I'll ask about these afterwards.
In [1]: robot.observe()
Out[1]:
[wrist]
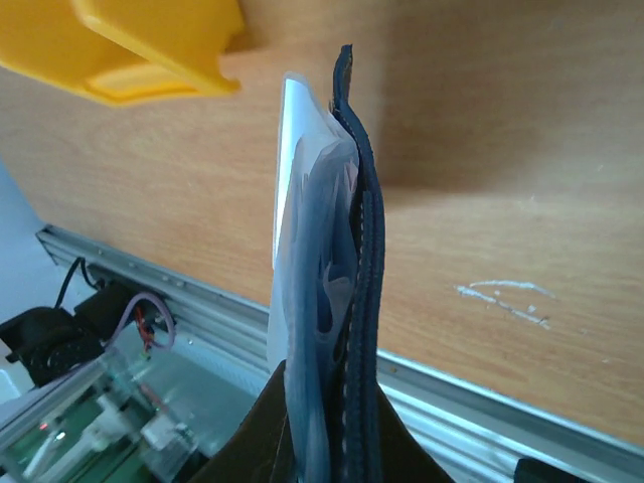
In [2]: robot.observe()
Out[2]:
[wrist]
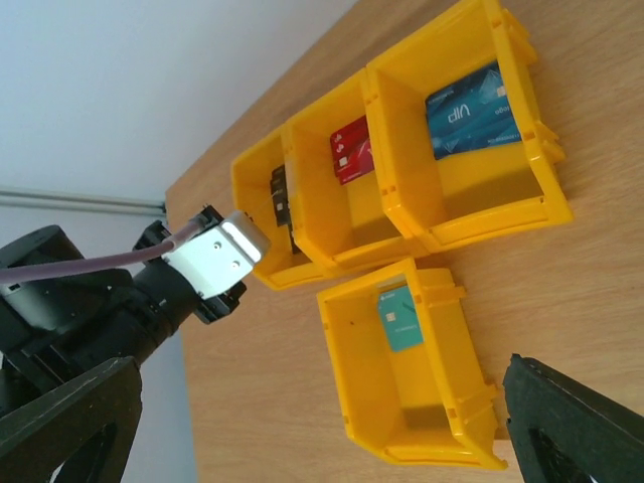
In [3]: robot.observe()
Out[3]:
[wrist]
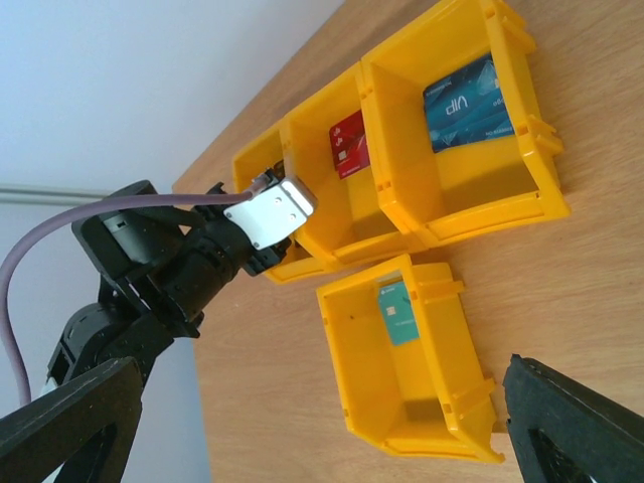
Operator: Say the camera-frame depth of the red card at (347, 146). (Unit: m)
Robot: 0.449 m
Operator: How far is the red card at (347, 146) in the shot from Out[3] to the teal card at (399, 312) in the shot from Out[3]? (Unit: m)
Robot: 0.193 m
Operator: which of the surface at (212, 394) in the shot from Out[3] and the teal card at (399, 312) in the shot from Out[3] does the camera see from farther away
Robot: The surface at (212, 394) in the shot from Out[3]
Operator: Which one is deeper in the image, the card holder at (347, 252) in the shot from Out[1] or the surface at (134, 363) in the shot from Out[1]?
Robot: The surface at (134, 363) in the shot from Out[1]
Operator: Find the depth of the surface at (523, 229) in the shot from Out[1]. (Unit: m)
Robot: 0.167 m
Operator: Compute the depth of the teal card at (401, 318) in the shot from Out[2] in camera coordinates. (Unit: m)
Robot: 0.415 m
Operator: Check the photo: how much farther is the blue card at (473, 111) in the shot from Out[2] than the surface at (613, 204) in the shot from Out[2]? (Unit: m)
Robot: 0.071 m
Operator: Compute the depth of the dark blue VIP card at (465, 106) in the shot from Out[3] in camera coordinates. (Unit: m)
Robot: 0.359 m
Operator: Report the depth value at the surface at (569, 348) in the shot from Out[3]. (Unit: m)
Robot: 0.305 m
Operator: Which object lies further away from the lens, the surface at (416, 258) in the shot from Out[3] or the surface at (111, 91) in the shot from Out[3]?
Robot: The surface at (111, 91) in the shot from Out[3]
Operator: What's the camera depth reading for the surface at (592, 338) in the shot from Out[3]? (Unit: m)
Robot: 0.294 m
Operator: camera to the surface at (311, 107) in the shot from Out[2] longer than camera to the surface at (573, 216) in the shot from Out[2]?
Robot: Yes
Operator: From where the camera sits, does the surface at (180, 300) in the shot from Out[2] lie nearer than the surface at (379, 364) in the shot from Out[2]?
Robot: Yes
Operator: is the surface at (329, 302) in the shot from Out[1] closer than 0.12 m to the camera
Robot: Yes
